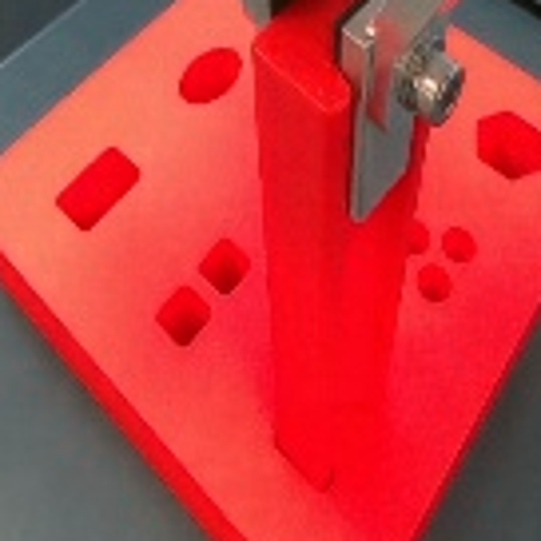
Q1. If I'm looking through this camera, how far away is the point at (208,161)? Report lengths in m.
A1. 0.294 meters

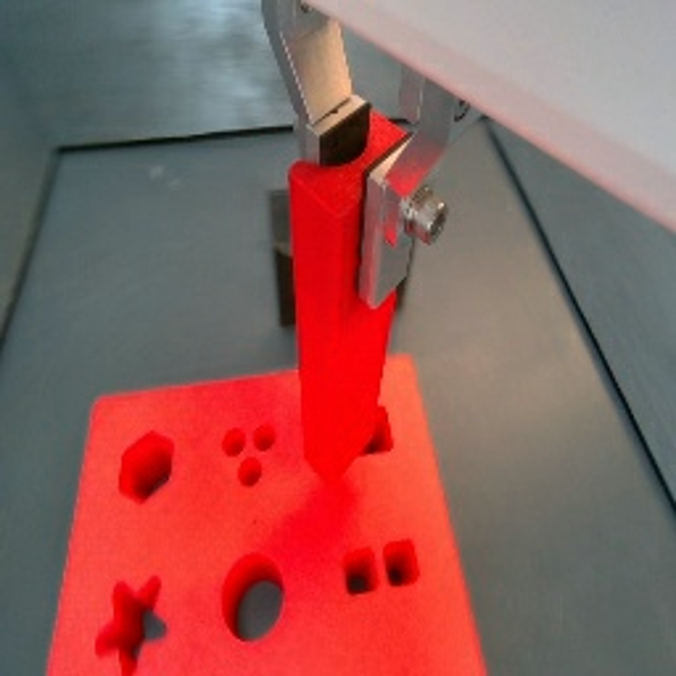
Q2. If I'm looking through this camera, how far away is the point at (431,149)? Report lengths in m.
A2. 0.110 meters

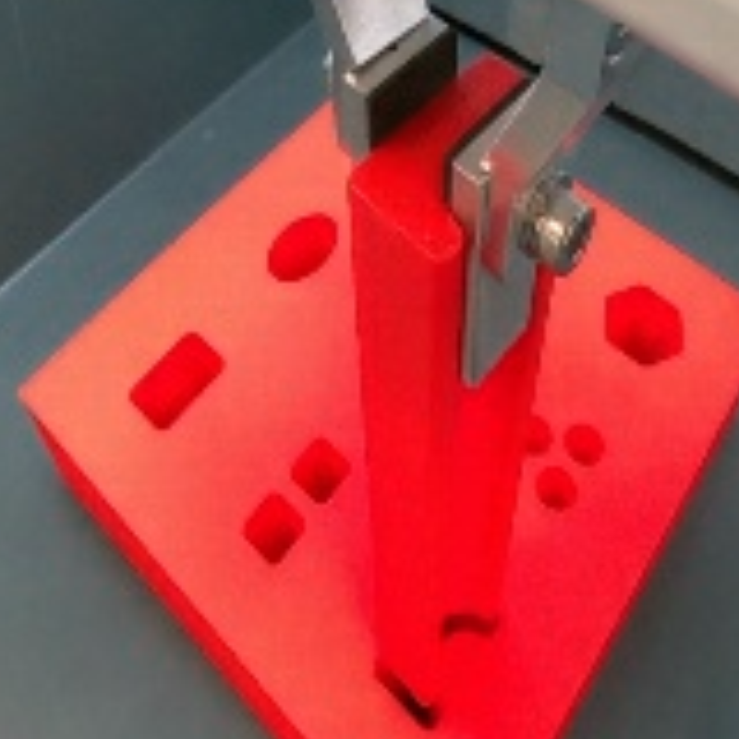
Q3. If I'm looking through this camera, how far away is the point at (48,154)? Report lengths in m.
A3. 0.402 meters

